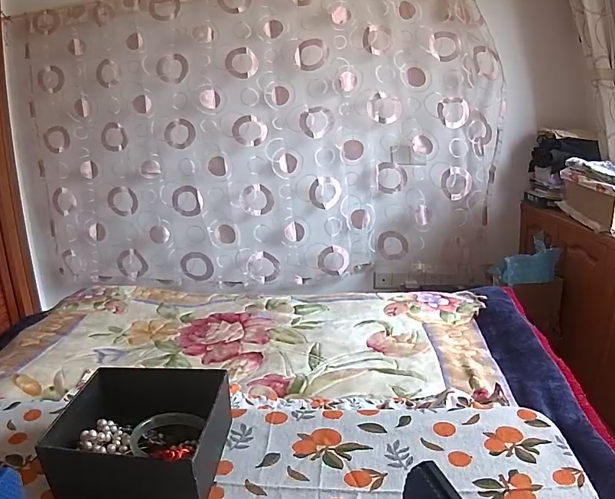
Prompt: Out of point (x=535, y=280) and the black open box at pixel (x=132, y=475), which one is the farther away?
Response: point (x=535, y=280)

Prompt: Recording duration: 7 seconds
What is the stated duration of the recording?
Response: 7 seconds

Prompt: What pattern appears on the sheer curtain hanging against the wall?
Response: The curtain is patterned with rings and circles in pinkish and pale tones.

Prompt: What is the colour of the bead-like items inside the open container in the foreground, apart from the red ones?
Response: Pearly white

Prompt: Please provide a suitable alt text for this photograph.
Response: A dark open box of beads and jewellery rests on a patterned cloth in a room with a sheer curtain on the wall.

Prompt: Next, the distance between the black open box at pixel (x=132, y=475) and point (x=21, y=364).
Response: about 0.88 m

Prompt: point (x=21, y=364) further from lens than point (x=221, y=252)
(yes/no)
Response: no

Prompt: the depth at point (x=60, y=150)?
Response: about 2.12 m

